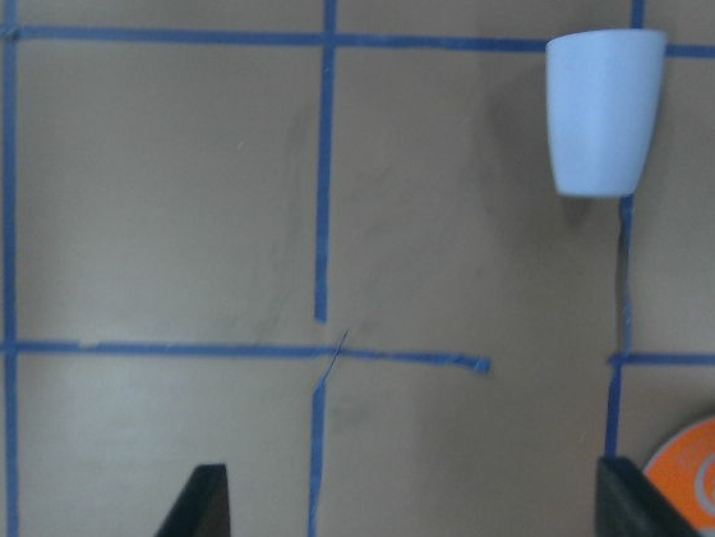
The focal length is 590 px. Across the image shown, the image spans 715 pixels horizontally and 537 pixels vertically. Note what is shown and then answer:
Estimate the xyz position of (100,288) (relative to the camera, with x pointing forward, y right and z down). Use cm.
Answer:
(46.8, -20.2, 1.6)

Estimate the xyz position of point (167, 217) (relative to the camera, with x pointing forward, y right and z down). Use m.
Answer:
(0.463, -0.148, -0.039)

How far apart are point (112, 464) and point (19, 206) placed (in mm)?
217

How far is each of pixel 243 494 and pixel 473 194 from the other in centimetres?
30.4

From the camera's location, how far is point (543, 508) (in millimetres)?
489

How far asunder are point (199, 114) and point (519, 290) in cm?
28.5

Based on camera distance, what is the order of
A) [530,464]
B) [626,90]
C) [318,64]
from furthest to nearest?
[530,464], [318,64], [626,90]

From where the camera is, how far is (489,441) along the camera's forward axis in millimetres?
483

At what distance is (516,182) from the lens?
46.5cm

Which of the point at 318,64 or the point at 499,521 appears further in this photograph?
the point at 499,521

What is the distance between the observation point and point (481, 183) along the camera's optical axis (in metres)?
0.464

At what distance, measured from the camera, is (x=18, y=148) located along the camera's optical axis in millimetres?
457

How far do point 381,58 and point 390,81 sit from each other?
0.061 ft

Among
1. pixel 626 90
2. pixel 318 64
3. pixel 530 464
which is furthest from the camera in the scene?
pixel 530 464

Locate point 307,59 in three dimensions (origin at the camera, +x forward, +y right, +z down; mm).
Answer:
(453, -39, -160)

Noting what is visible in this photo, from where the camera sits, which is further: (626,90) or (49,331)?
(49,331)

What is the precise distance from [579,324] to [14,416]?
0.458 metres

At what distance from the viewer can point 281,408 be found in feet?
1.571

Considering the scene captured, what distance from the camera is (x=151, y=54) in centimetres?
45.1

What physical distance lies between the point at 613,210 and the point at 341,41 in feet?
0.823

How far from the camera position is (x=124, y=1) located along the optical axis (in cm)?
44.7

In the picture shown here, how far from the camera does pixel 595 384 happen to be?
47.9 centimetres
